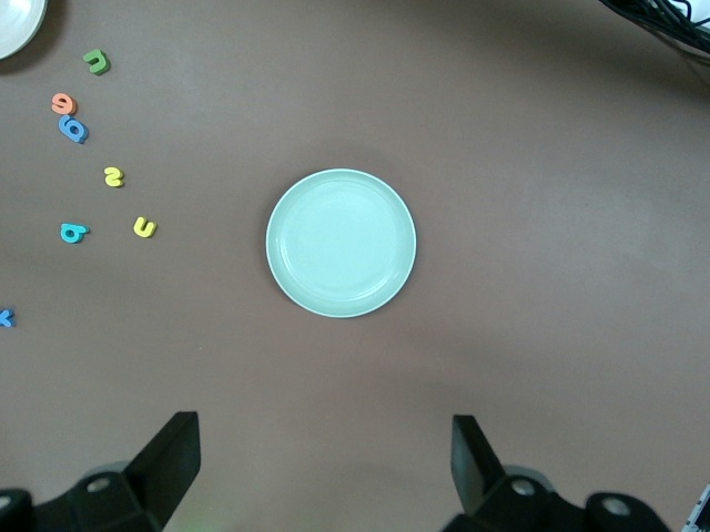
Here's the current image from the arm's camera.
Query: What distance is the blue plate seen at (341, 237) from the camera at?
Result: Roughly 58.8 centimeters.
Query: What's the blue plate seen at (341, 237)'s width?
Result: Roughly 19.9 centimeters.
